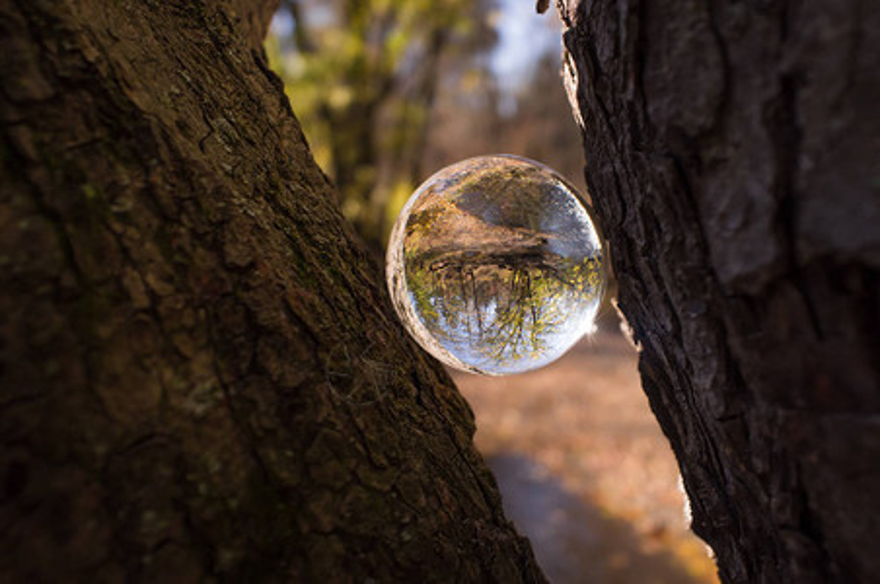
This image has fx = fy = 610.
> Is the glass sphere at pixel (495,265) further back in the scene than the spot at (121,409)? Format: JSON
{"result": true}
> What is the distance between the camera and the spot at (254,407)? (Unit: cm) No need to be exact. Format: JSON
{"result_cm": 17}
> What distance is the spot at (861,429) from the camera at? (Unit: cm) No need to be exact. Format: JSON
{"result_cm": 15}
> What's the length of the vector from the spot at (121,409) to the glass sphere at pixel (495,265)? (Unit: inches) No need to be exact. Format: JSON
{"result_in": 5}
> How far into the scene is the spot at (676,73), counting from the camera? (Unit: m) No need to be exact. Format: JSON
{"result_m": 0.17}
